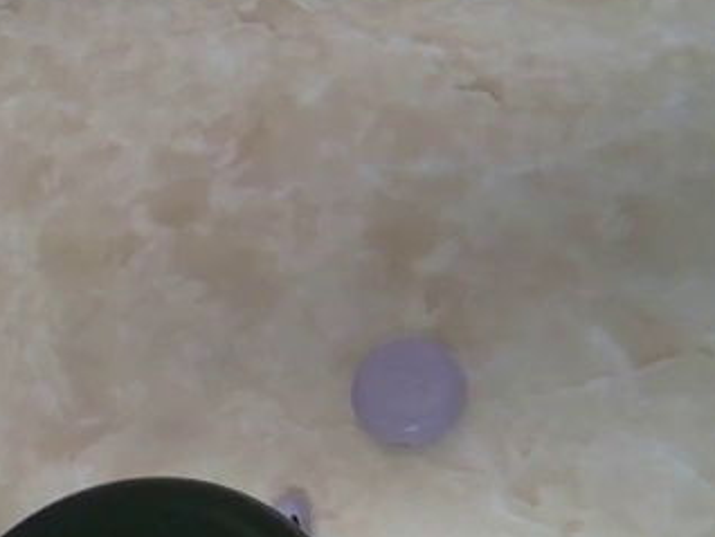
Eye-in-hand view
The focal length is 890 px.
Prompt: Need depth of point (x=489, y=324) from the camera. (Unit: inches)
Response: 16.7 in.

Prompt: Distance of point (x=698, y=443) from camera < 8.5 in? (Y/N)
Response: N.

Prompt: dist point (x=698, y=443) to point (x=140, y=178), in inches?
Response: 12.9 in.

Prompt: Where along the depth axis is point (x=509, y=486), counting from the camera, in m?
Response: 0.386 m.

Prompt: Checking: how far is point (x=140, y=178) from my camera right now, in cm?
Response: 52.1 cm.

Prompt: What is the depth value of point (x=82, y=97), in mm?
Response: 567 mm.

